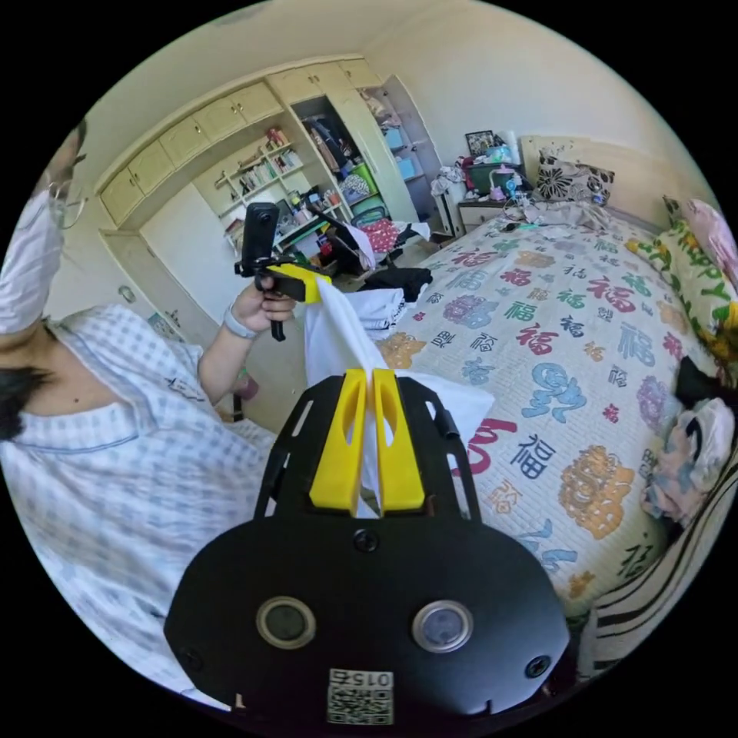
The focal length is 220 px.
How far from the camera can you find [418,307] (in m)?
0.761

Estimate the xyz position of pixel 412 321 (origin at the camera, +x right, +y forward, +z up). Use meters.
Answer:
(0.157, 0.726, 0.181)

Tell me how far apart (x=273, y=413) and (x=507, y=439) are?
1567 mm

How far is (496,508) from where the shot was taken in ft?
0.989

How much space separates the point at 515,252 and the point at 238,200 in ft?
8.652

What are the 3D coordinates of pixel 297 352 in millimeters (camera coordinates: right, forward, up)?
(-662, 1977, 205)

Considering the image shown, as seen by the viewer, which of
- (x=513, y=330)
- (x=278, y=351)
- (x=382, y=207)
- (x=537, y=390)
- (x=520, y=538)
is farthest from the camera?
(x=278, y=351)

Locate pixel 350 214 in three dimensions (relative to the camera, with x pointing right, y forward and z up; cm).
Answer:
(-16.9, 189.9, 166.4)

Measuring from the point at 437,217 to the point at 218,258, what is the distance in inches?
108.38

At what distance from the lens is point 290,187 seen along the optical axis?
1838 millimetres

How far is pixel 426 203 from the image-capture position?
2.270 metres

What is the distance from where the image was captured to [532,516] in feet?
0.849

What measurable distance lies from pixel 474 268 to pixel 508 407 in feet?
2.099

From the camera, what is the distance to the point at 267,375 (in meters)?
1.944

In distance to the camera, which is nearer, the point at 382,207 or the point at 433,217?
the point at 382,207

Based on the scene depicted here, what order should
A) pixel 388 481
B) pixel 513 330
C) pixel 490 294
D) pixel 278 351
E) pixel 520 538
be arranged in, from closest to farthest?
pixel 388 481 < pixel 520 538 < pixel 513 330 < pixel 490 294 < pixel 278 351

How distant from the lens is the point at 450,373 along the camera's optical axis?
523 mm

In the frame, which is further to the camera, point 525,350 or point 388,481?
point 525,350

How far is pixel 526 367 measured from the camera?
0.434 m

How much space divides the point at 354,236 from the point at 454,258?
631 millimetres

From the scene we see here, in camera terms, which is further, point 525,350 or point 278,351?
point 278,351

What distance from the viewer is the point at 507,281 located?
0.646 meters

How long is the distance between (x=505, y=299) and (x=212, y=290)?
9.440ft
